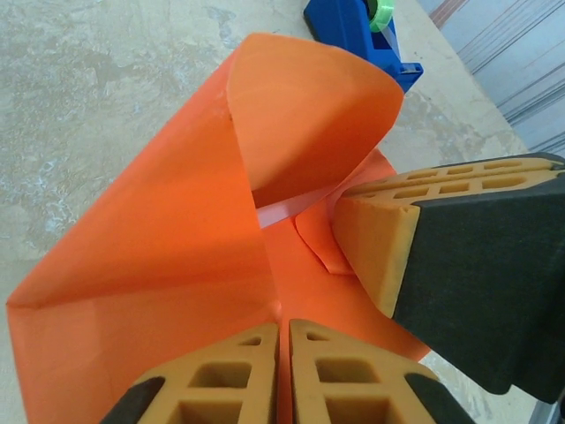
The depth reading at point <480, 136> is 19.1in.
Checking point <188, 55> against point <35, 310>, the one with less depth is point <35, 310>.
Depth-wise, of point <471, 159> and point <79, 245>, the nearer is point <79, 245>.
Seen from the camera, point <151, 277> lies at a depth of 3.1in.
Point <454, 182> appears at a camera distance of 4.1in.
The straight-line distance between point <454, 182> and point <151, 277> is 3.6in.
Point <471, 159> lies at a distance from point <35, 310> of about 19.6in.
